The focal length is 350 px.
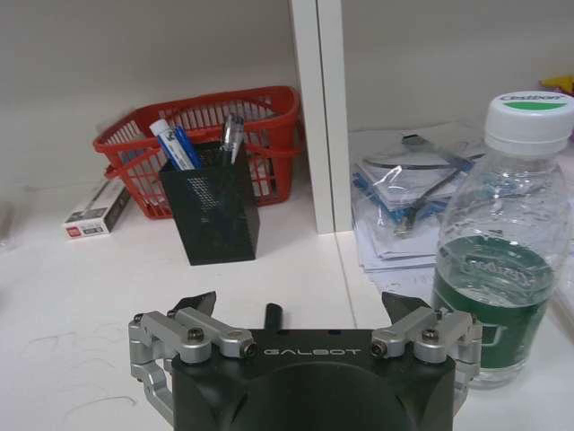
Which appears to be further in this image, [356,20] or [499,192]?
[356,20]

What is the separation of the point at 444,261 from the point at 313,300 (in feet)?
0.46

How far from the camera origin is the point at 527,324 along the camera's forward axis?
0.19 metres

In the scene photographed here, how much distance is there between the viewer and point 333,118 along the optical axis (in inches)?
12.61

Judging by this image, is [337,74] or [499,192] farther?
[337,74]

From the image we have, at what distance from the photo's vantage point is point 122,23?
485 millimetres

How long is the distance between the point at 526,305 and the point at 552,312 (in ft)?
0.41

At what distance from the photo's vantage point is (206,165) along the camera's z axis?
15.11 inches

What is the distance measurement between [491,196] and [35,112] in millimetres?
641

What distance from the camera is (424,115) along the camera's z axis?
1.836 ft

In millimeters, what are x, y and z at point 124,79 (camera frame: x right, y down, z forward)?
(-238, -208, 525)

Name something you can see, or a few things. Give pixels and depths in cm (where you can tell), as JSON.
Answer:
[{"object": "water bottle", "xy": [502, 269]}, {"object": "black pen holder", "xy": [211, 211], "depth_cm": 33.8}]

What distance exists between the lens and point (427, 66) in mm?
521

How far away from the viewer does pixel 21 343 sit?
315mm

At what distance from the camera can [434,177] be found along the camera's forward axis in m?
0.38

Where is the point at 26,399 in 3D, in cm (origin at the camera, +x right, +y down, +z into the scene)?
(-19.5, 13.8, 26.6)

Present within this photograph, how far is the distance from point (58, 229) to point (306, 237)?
35.3 cm
